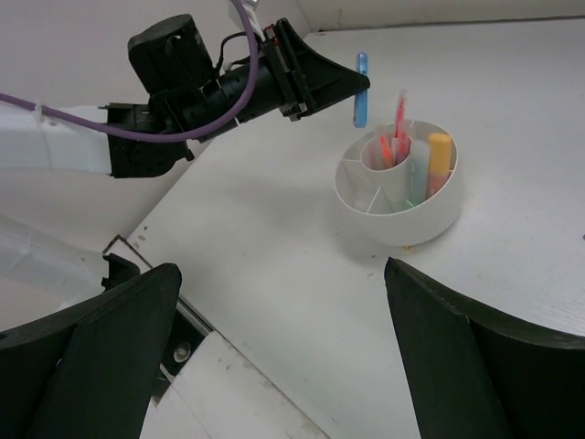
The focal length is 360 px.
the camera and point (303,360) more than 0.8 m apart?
No.
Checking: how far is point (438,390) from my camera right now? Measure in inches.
About 3.7 in.
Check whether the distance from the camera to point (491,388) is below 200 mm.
Yes.
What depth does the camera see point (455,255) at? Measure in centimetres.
That's 43.0 cm.
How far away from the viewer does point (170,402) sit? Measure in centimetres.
About 49.8 cm from the camera.
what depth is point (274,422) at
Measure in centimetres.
Estimated at 41.7 cm.
